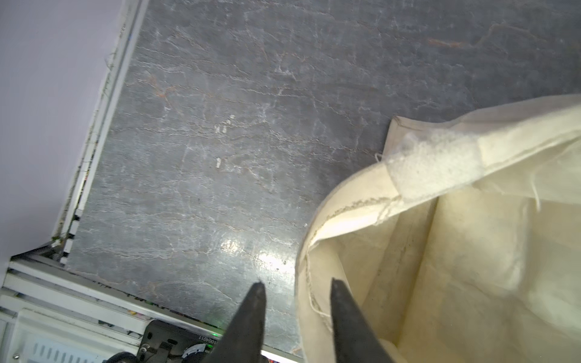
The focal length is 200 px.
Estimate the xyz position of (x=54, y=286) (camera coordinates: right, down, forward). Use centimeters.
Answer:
(-36.8, 15.4, 31.3)

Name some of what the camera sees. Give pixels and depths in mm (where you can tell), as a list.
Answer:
- grocery bag [455,251]
- table [251,125]: 311 mm

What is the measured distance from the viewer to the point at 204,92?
30.7 centimetres

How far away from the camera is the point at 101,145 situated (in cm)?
30.9

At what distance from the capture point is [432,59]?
31.4cm

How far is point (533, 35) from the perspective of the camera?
318 millimetres

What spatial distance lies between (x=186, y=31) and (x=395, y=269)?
0.446 m

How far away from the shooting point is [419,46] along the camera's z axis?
0.312m

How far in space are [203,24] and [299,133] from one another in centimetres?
20.6

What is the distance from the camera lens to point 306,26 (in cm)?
30.6

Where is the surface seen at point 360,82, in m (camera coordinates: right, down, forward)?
(0.102, -0.138, 0.312)

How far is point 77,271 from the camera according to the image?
314 mm

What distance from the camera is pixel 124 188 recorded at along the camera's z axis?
0.311 meters

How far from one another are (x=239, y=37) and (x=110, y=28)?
0.214 metres

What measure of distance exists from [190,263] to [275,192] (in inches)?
6.62
